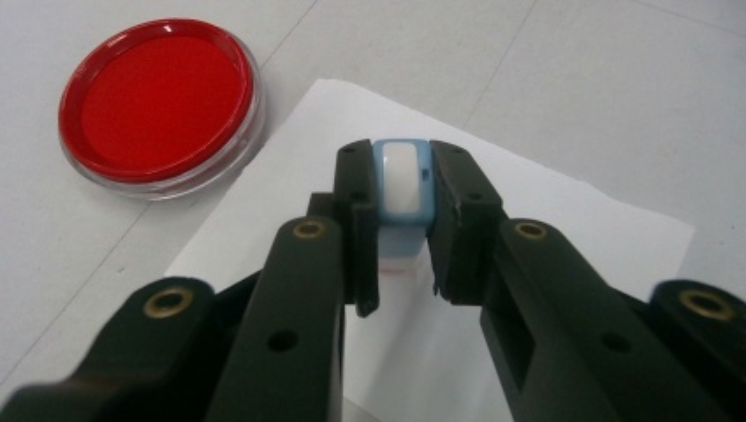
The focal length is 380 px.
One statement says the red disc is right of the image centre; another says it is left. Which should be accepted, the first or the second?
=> the second
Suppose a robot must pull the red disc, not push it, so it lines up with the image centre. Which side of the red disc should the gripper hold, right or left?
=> right
